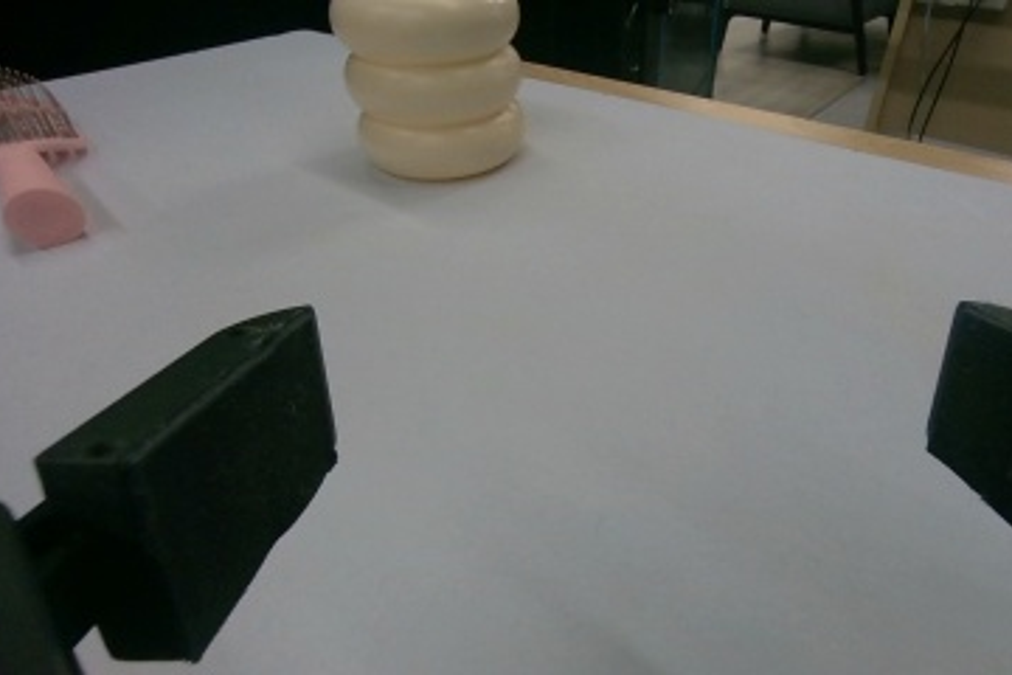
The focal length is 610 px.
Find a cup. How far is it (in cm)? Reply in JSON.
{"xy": [428, 85], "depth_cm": 32.6}
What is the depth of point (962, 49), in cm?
128.1
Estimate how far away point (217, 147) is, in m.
0.407
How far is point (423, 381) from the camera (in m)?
0.228
